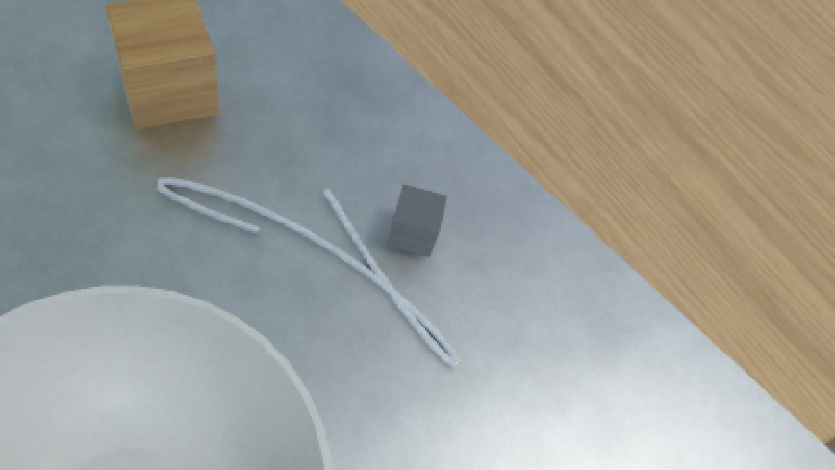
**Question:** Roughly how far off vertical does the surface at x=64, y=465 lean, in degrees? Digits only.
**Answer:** 78

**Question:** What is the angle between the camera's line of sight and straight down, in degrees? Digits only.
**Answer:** 34

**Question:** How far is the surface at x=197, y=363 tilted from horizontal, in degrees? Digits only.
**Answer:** 58

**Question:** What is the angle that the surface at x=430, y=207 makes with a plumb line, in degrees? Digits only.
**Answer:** 90

